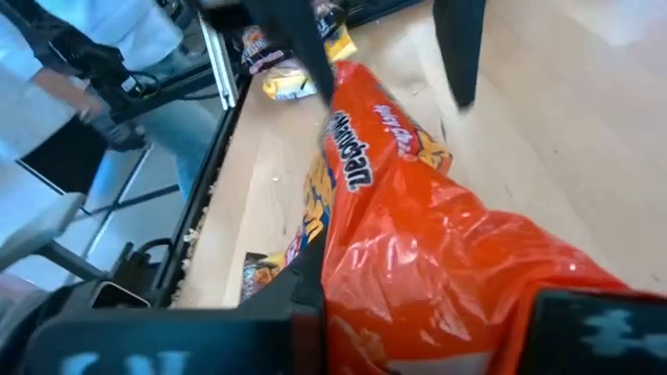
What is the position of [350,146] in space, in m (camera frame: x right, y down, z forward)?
(0.005, -0.011, 0.093)

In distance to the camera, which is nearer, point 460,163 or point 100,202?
point 460,163

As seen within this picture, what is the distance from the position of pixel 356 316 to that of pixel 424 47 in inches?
15.10

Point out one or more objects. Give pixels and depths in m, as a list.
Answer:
- orange packet (418, 240): 0.061 m

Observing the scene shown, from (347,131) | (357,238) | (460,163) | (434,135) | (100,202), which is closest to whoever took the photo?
(357,238)

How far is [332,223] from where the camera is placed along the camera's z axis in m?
0.076

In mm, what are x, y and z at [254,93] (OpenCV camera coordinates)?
(-108, -131, 474)

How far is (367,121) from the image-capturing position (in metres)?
0.101

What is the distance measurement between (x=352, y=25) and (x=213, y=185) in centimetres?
31.4

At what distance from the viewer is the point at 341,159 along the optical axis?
0.297 ft

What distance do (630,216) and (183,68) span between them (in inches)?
24.67

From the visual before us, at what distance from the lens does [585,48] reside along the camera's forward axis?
28.1 centimetres

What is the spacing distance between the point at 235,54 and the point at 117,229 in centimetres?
170.7

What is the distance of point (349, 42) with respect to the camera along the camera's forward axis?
371 millimetres

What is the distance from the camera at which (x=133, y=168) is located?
7.283ft

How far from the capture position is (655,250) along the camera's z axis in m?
0.163

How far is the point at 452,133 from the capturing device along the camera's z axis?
27.2cm

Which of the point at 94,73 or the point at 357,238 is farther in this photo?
the point at 94,73
